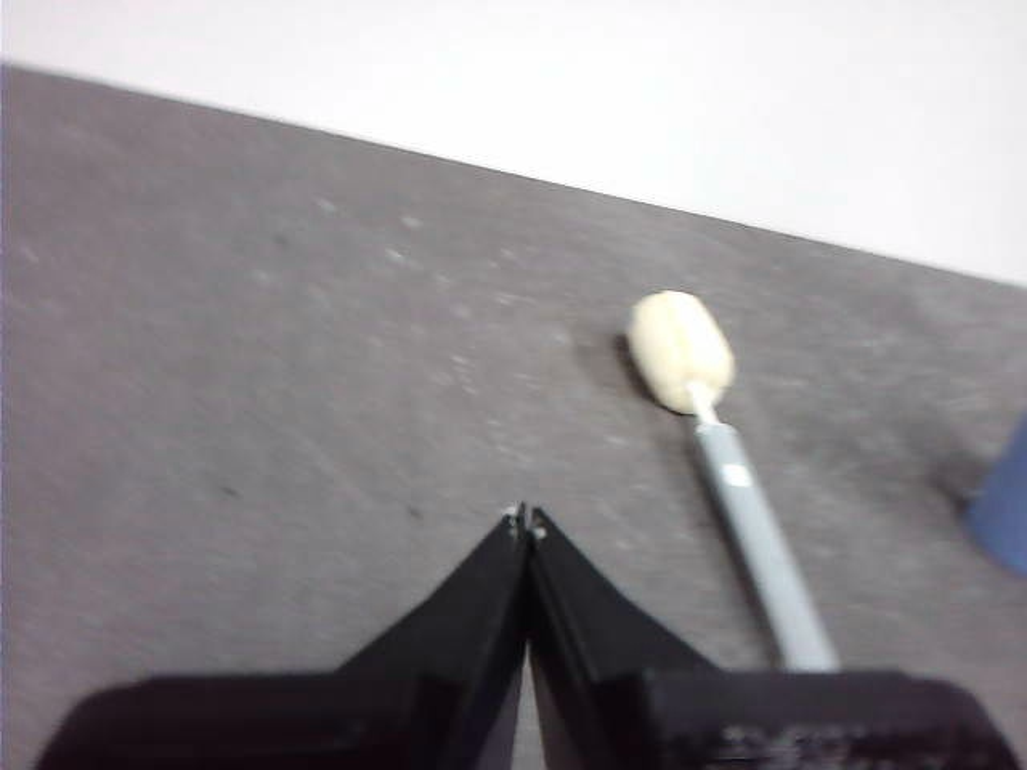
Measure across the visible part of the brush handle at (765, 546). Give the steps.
Physical span ~ 2.1 cm
Edge pixels: (742, 557), (784, 539)
Span in the image = sqrt((784 - 742)**2 + (557 - 539)**2) = 46 px
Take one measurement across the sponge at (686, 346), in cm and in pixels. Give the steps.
Physical span ~ 5.5 cm
Edge pixels: (641, 370), (720, 330)
Span in the image = sqrt((720 - 641)**2 + (370 - 330)**2) = 89 px
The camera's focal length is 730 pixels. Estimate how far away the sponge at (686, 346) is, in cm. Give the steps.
Depth = focal length * physical span / span in the image = 730 * 5.5 / 89 = 45.1 cm
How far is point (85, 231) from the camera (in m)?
0.409
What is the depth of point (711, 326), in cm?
45.0
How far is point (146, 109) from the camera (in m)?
0.602
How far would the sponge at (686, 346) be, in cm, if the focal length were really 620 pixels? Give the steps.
Depth = focal length * physical span / span in the image = 620 * 5.5 / 89 = 38.3 cm
